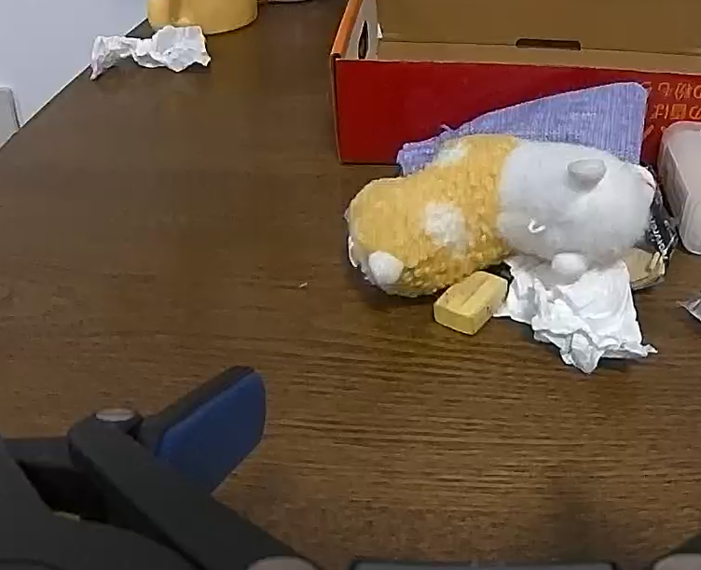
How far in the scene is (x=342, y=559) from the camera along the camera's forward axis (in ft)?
0.761

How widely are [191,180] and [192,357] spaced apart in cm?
15.7

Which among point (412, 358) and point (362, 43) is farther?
point (362, 43)

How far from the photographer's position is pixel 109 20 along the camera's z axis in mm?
884

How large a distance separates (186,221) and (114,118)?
0.172m

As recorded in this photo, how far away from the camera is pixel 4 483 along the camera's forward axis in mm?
80

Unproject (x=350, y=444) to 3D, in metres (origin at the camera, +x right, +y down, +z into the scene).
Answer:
(-0.001, 0.063, 0.272)

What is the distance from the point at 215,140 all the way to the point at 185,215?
0.294 ft

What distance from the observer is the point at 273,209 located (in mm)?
403

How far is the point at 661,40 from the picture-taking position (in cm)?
56.6

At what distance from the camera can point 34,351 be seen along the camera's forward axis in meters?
0.320

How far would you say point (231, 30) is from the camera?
650mm

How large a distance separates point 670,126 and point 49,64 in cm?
89.1

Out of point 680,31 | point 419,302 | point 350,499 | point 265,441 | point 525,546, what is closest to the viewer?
point 525,546

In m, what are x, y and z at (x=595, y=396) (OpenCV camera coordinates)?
(0.101, 0.049, 0.278)

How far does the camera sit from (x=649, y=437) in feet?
0.848

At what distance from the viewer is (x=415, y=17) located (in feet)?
1.920

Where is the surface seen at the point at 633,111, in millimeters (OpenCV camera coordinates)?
(146, -89, 332)

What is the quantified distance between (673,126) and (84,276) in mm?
353

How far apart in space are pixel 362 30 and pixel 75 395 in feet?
1.072

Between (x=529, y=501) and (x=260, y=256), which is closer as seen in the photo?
(x=529, y=501)

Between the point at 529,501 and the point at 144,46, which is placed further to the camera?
the point at 144,46

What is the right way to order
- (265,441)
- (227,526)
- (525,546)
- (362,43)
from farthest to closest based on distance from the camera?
(362,43), (265,441), (525,546), (227,526)
